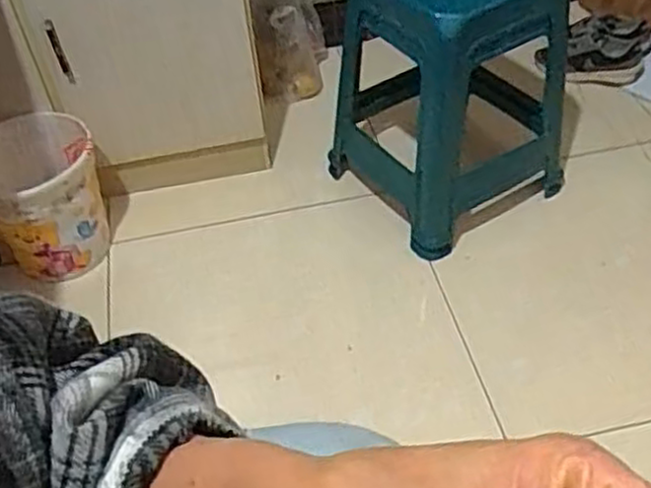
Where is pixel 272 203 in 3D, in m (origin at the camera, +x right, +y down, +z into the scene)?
(-0.112, -0.086, 1.553)

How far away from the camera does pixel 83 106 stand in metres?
1.499

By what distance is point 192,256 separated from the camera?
5.000 feet

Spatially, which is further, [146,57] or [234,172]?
[234,172]

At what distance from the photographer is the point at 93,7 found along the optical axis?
1.337 metres

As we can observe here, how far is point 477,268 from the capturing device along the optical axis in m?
1.395

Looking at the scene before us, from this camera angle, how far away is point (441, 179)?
4.398ft

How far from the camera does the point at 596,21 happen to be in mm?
1688

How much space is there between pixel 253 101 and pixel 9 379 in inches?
50.50

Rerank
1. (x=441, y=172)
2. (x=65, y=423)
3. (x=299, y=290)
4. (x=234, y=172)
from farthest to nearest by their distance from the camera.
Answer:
(x=234, y=172)
(x=299, y=290)
(x=441, y=172)
(x=65, y=423)

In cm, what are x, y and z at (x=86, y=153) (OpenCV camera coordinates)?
(-44.7, -17.0, 134.9)

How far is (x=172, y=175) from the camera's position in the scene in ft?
5.262

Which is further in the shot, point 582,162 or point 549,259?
point 582,162

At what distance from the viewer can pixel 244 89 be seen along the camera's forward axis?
151.7 centimetres

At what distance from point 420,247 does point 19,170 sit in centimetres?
75.0

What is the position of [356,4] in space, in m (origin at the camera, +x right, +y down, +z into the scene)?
(0.053, -0.411, 1.250)

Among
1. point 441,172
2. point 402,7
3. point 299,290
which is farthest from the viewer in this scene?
point 299,290

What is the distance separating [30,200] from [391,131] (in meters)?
0.813

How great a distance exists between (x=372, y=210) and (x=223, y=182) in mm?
341

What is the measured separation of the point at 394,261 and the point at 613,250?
394 mm

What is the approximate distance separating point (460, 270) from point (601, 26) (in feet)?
2.363

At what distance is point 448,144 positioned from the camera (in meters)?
1.296

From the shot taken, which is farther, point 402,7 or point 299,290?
point 299,290
